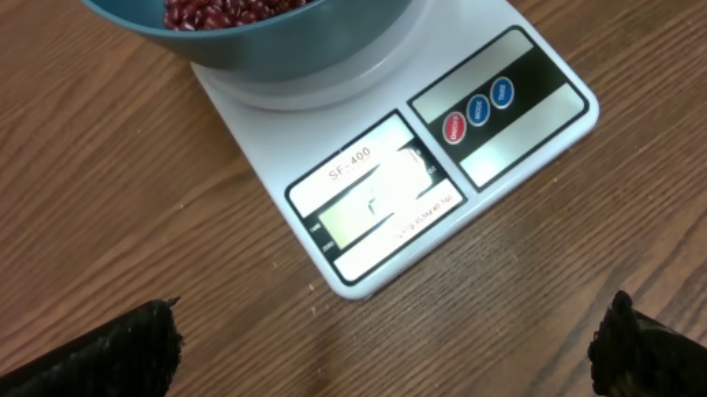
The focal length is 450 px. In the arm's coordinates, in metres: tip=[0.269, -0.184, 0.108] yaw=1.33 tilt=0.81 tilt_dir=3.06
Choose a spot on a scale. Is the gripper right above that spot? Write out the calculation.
Scale: at (365, 128)
Going straight down, the gripper lands at: (431, 328)
Error right in the image ≈ -0.028 m
Error up in the image ≈ 0.091 m
Image right, in the arm's axes = (cos(yaw), sin(yaw)) = (cos(1.33), sin(1.33)) = (0.238, 0.971)
Image up, in the arm's axes = (-sin(yaw), cos(yaw)) = (-0.971, 0.238)
Move = error right · image right + error up · image up = -0.028 · (0.238, 0.971) + 0.091 · (-0.971, 0.238) = (-0.095, -0.006) m
New position = tip + move = (0.269, -0.184) + (-0.095, -0.006) = (0.174, -0.190) m
Distance to move = √((-0.095)² + (-0.006)²) = 0.095 m
Lined up (within 0.02 m)? 0.095 ≥ 0.02, so no
